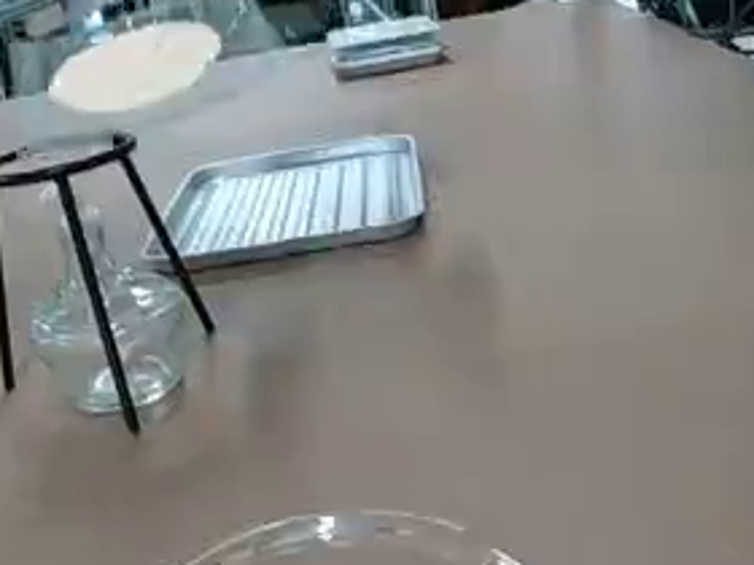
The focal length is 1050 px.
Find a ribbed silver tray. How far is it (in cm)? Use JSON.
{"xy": [340, 195], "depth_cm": 79.0}
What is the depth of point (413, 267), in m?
0.649
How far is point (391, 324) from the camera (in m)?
0.569
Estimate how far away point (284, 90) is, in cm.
132.5
